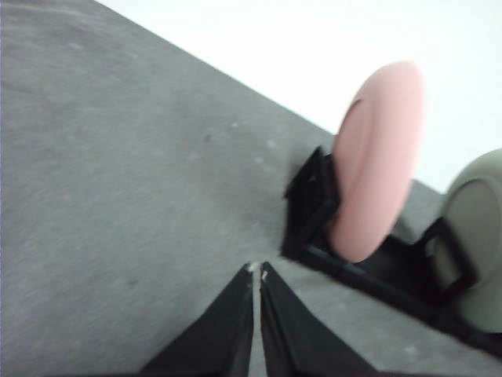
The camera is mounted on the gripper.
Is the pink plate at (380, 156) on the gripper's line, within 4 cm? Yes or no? no
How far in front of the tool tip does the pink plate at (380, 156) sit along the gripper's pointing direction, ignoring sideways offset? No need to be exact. Along where the gripper points, the separation between its tips and the pink plate at (380, 156) is 17 cm.
